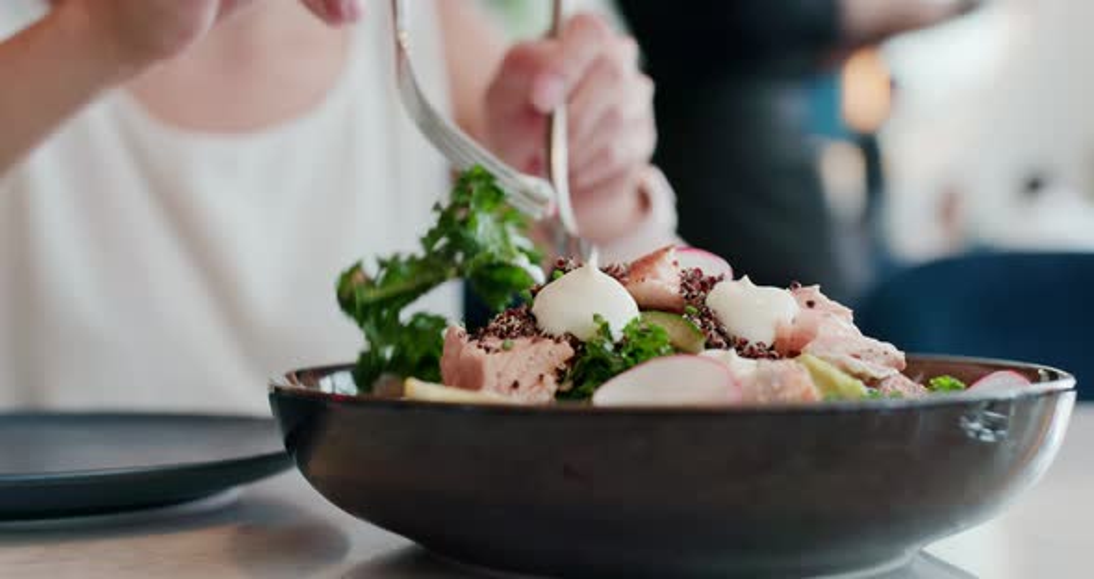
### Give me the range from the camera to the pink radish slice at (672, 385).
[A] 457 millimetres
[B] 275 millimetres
[A] 457 millimetres

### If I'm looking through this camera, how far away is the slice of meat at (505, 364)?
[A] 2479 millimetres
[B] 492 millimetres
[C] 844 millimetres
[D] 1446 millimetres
[B] 492 millimetres

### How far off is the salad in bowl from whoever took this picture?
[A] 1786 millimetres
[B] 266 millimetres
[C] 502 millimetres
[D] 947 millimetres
[C] 502 millimetres

